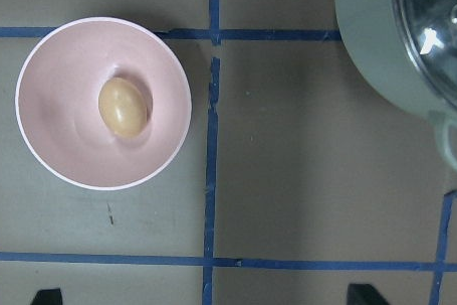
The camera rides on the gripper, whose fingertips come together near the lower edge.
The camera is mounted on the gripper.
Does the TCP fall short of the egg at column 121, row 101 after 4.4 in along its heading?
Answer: yes
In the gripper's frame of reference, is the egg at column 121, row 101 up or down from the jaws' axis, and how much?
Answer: up: 2.2 in
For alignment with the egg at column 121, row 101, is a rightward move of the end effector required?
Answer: no
